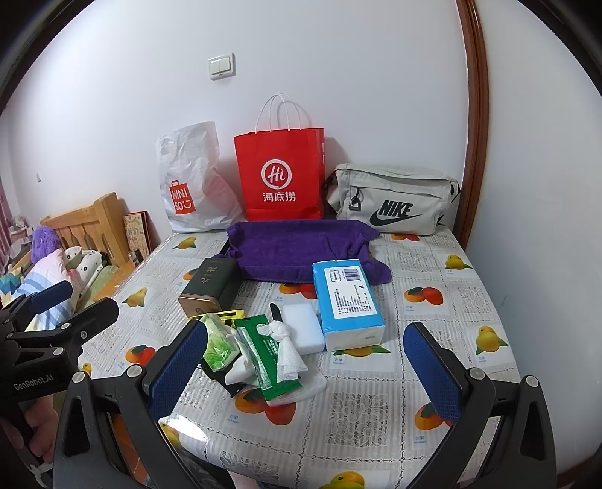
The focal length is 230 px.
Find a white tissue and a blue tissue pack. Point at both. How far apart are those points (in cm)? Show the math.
White tissue: at (291, 362), depth ≈ 27.9 cm
Blue tissue pack: at (352, 319), depth ≈ 31.3 cm
Gap across the image ≈ 9.6 cm
Depth gap = 31.3 − 27.9 = 3.4 cm
Distance = √(gap across the image² + depth gap²) = √(9.6² + 3.4²) = 10.2 cm
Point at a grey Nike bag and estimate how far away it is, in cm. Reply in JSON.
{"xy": [406, 199], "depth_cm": 55.9}
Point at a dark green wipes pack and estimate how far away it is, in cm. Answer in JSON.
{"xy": [262, 347], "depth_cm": 30.3}
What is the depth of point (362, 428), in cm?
22.9
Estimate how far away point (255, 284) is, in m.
0.47
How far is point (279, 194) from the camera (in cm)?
62.6
